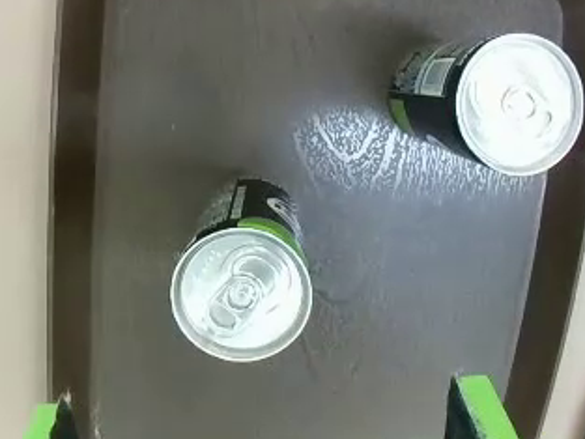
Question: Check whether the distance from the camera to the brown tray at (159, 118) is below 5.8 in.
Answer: No.

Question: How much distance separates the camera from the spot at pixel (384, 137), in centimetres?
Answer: About 35.1 cm.

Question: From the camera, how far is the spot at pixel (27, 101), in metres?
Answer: About 0.337 m.

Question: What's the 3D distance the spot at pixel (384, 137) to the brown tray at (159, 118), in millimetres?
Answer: About 117 mm.

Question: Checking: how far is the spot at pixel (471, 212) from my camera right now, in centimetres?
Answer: About 36.4 cm.

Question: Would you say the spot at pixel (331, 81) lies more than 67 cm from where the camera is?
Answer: No.

